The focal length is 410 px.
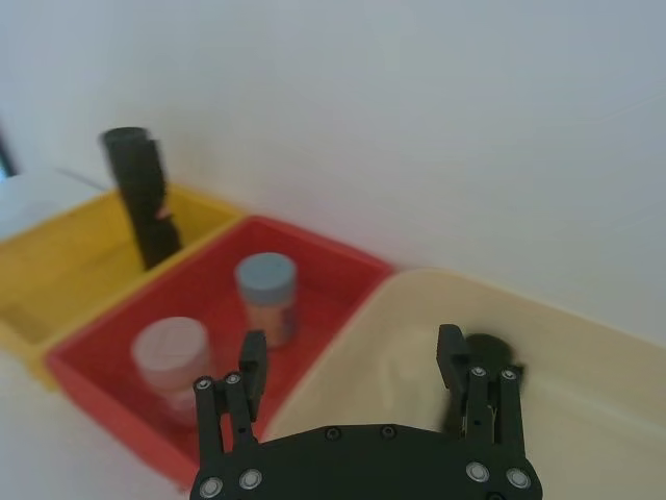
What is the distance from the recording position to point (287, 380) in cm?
35.4

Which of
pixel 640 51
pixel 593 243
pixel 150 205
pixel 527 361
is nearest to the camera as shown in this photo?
pixel 640 51

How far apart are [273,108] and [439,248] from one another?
0.19 metres

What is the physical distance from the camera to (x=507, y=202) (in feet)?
1.00

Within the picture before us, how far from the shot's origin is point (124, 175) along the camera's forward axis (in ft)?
1.29

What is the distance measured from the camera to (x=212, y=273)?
0.42m

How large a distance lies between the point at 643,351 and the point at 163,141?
1.600 ft

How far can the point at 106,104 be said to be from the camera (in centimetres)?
48.1

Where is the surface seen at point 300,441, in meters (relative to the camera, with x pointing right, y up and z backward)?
(-0.008, -0.052, -0.110)

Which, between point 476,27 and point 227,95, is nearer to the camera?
point 476,27

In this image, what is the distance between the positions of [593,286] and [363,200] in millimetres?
194

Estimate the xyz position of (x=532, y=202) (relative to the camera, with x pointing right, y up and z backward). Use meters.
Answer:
(0.146, 0.035, -0.296)

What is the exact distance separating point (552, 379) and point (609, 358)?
0.06 meters

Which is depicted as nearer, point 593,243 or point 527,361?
point 593,243

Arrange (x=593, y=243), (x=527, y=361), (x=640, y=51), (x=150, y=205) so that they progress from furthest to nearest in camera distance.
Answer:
(x=150, y=205) > (x=527, y=361) > (x=593, y=243) > (x=640, y=51)

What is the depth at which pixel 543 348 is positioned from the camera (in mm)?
330

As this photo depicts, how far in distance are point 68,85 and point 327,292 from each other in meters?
0.41

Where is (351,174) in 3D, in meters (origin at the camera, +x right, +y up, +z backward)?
(0.017, 0.066, -0.356)

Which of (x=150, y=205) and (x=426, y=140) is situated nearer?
(x=426, y=140)

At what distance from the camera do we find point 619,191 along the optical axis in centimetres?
26.3

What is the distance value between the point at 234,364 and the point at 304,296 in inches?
3.99

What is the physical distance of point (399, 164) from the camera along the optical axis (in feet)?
1.08

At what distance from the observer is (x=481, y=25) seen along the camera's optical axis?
247mm
